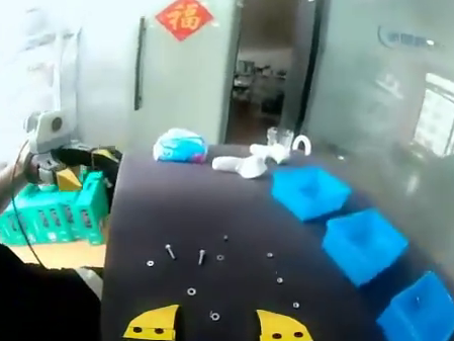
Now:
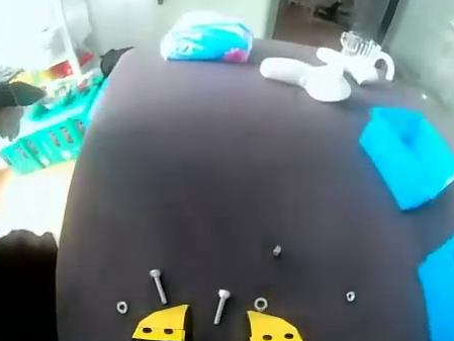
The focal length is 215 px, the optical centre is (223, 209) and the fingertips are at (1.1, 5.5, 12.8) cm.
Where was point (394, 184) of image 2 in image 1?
[295, 209]
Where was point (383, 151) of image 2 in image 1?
[284, 193]
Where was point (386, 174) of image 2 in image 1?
[289, 206]
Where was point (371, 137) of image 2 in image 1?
[276, 188]
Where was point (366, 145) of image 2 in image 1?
[275, 194]
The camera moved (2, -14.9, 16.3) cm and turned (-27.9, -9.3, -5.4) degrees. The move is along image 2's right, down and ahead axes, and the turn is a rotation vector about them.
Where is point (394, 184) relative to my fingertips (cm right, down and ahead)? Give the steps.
In image 1: (295, 209)
Lens distortion: too large to triangulate
Depth by eye: about 18.8 cm
Right of the camera: about 19.6 cm
Down from the camera: about -2.8 cm
From the fingertips = (right, down, depth) - fingertips = (19.6, -2.8, 18.8) - (1.1, 5.5, 12.8) = (18.5, -8.3, 6.0) cm
Between the fingers? no
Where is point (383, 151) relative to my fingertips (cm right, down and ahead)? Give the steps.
In image 1: (284, 193)
Lens distortion: too large to triangulate
Depth by eye: about 19.3 cm
Right of the camera: about 18.7 cm
Down from the camera: about -6.8 cm
From the fingertips = (right, down, depth) - fingertips = (18.7, -6.8, 19.3) - (1.1, 5.5, 12.8) = (17.6, -12.3, 6.5) cm
Between the fingers? no
